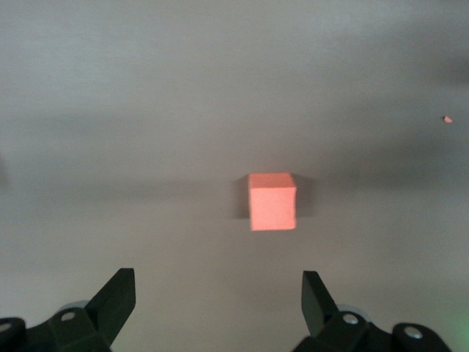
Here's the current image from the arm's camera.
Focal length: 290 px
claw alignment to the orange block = 5.7 centimetres to the right; 2.9 centimetres up
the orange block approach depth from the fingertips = 20.9 centimetres
